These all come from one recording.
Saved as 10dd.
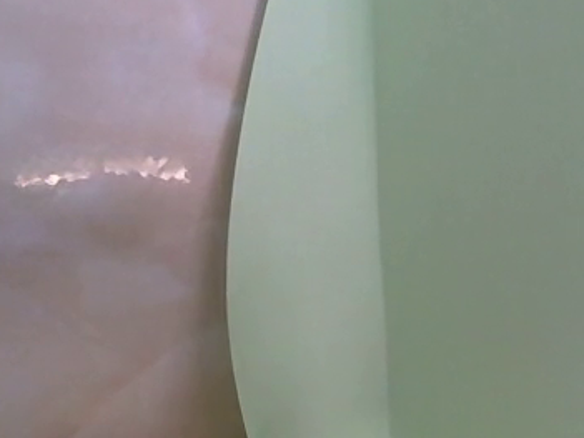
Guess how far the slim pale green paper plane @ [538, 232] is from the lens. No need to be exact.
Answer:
8 centimeters
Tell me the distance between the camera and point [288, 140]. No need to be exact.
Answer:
9 centimeters
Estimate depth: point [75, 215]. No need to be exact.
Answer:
7 centimeters
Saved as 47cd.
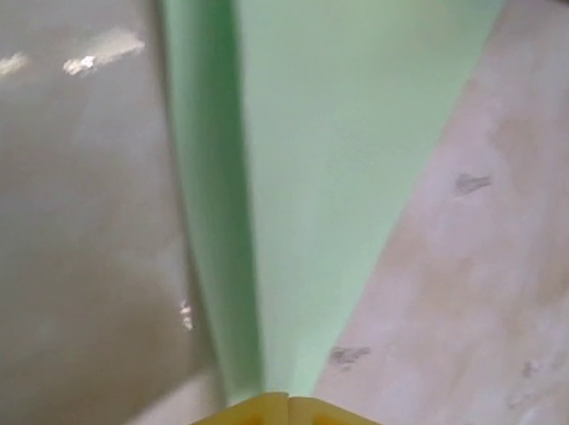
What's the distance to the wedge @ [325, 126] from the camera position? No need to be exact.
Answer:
11 centimeters
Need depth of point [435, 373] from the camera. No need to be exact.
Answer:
15 centimeters
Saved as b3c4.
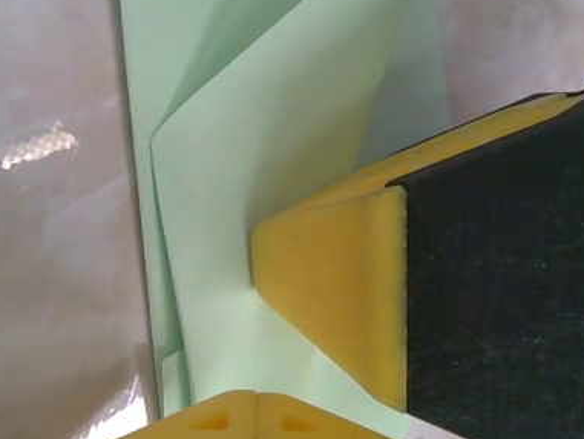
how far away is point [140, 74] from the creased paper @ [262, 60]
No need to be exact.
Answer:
3 centimeters
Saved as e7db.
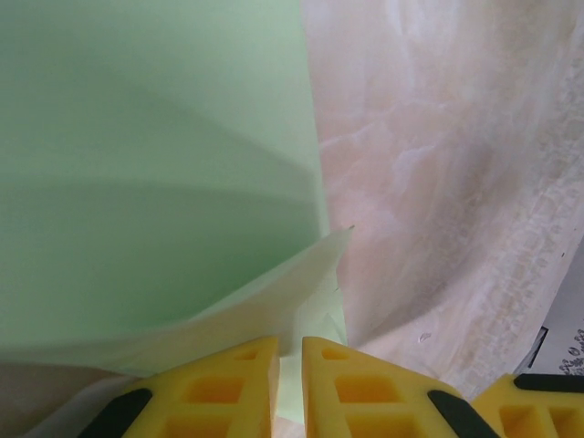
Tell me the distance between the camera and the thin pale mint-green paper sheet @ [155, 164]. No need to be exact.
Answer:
6 centimeters
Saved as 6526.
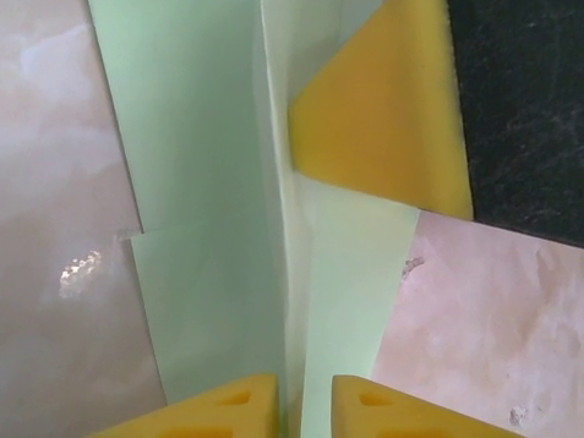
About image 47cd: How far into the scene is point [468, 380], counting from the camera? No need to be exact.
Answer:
16 centimeters
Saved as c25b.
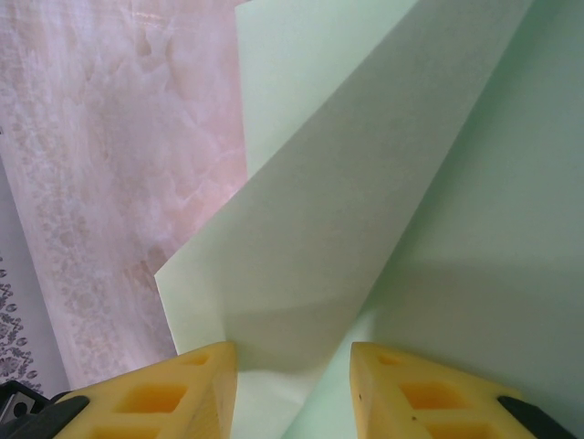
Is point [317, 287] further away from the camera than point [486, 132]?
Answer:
yep
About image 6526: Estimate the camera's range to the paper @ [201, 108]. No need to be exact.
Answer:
12 centimeters
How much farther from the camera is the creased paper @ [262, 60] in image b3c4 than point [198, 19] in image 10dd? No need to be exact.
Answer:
4 centimeters
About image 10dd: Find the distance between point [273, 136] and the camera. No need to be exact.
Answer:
9 centimeters
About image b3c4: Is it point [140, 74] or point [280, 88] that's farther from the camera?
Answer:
point [280, 88]
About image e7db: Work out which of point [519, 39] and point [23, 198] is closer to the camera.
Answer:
point [23, 198]
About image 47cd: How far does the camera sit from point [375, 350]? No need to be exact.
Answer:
13 centimeters
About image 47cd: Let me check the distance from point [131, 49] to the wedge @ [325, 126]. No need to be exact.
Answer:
4 centimeters
